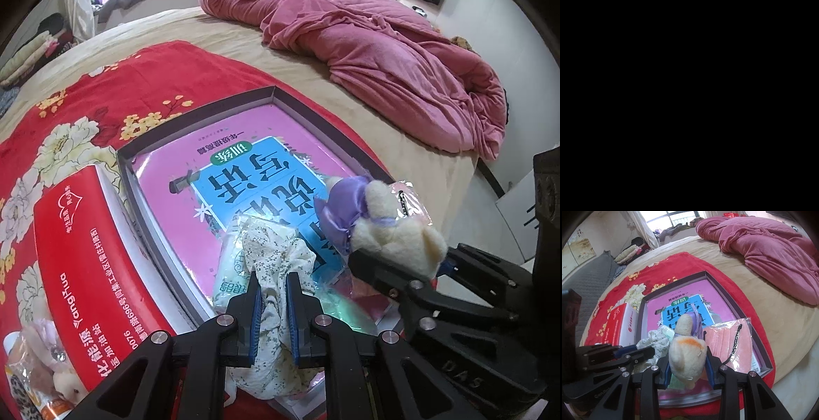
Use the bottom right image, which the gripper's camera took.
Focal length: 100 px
Query: Estimate the real-world distance between the cream plush bear at (685, 355) and the bagged pink mask at (729, 339). Answer in mm. Format: JSON
Result: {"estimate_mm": 78}
Query: Not the pixel distance, the real one: how far is the surface at (616, 297) from the surface at (756, 304)? Answer in mm. Format: JSON
Result: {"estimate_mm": 690}
Query: I need to know: is the bagged pink mask at (729, 339) over 100 mm from the camera? Format: JSON
Result: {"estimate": true}
